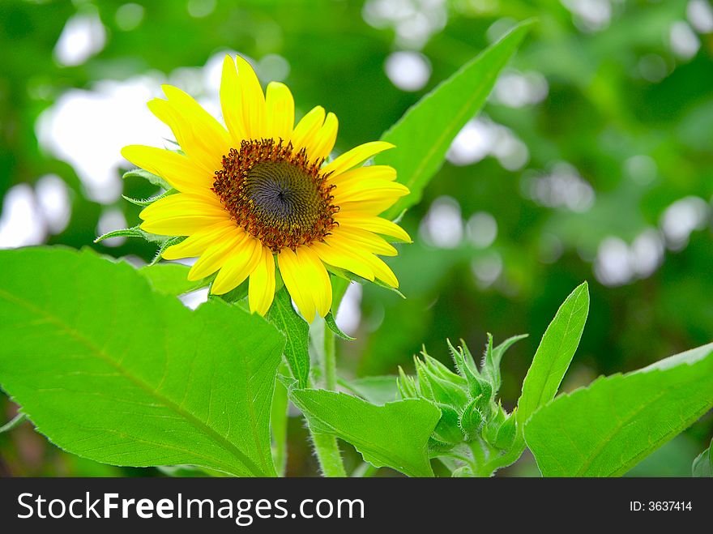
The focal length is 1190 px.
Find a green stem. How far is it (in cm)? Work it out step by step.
Location: (328, 440)
Endpoints: (325, 325), (328, 476)
Apparent span = sqrt((328 - 325)^2 + (476 - 325)^2) = 151 px
Real span: about 6.0 cm
Depth = focal length * real span / apparent span = 1190 * 6.0 / 151 = 47.3 cm
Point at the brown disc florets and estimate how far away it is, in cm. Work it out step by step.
Location: (275, 194)
Endpoints: (224, 156), (329, 231)
Apparent span = sqrt((329 - 224)^2 + (231 - 156)^2) = 129 px
Real span: about 5.2 cm
Depth = focal length * real span / apparent span = 1190 * 5.2 / 129 = 48.0 cm
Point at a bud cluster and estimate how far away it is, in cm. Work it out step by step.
Location: (463, 397)
Endpoints: (423, 350), (509, 447)
Apparent span = sqrt((509 - 423)^2 + (447 - 350)^2) = 130 px
Real span: about 4.9 cm
Depth = focal length * real span / apparent span = 1190 * 4.9 / 130 = 44.9 cm
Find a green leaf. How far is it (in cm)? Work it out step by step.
Location: (442, 119)
Endpoints: (384, 215), (525, 22)
Apparent span = sqrt((525 - 384)^2 + (215 - 22)^2) = 239 px
Real span: about 10.3 cm
Depth = focal length * real span / apparent span = 1190 * 10.3 / 239 = 51.3 cm
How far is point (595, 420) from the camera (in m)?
0.423
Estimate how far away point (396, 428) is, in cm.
42.8
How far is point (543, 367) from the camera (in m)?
0.437
